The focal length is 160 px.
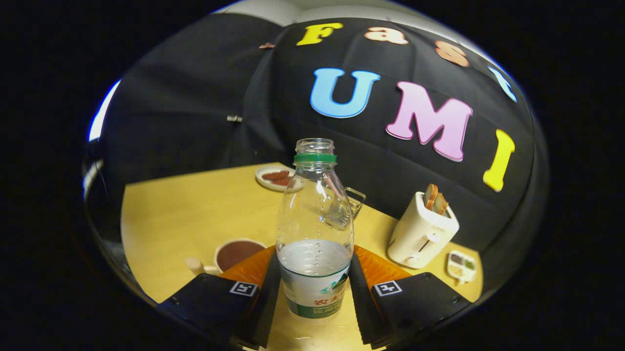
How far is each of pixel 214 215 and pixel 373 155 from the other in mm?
594

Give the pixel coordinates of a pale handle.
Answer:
(195, 265)

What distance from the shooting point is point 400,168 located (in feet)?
1.830

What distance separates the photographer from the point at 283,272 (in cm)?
10.0

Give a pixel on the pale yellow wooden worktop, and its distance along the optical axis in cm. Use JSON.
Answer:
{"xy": [185, 215], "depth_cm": 29.1}

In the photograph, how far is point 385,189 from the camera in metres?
0.603

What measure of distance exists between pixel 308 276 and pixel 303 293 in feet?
0.085

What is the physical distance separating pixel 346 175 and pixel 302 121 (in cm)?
37.4

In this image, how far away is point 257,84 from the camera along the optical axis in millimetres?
839

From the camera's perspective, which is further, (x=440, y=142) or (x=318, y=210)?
(x=440, y=142)

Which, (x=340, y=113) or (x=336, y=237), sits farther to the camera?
(x=340, y=113)

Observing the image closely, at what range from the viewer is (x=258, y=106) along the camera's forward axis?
87.6 centimetres

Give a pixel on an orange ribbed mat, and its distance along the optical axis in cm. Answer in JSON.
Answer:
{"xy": [254, 267], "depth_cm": 9.4}

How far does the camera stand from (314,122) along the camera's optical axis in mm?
710

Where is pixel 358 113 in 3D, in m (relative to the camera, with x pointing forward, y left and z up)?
(0.599, -0.175, 0.328)

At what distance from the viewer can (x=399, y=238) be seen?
11.52 inches

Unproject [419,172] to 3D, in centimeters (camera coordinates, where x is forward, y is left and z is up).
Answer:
(52.3, -39.1, 4.2)

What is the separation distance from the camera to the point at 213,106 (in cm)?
73.4

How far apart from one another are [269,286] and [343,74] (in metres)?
0.840

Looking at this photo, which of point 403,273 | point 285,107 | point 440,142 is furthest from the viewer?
point 285,107

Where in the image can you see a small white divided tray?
(462,266)
